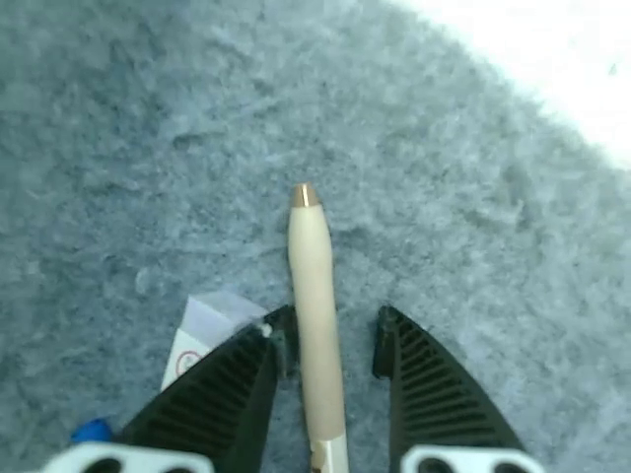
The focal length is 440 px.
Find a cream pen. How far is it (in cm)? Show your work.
Position in the image: (314, 267)
Endpoints: (298, 330), (337, 327)
Size in pixels = sqrt((337 - 298)^2 + (330 - 327)^2) = 39 px
True size: about 1.0 cm
Depth = focal length * true size / size in pixels = 440 * 1.0 / 39 = 11.3 cm
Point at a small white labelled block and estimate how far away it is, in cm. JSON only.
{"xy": [202, 340], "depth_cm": 11.7}
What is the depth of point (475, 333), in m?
0.12
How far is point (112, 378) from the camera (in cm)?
12.5
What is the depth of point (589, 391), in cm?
12.4
